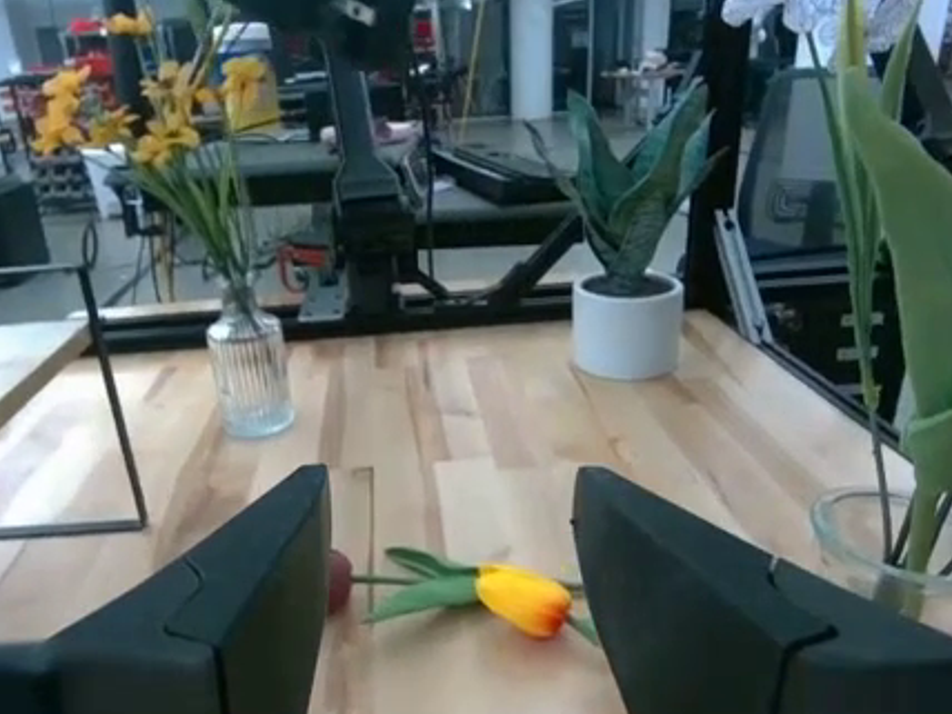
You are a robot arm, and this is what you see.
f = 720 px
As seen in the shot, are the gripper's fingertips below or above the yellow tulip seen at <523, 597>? Above
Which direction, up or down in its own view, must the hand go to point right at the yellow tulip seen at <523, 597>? Down
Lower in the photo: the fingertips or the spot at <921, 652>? The spot at <921, 652>
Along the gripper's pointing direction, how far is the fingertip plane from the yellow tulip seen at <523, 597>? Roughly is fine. 22 cm
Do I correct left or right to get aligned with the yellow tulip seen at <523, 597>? Right
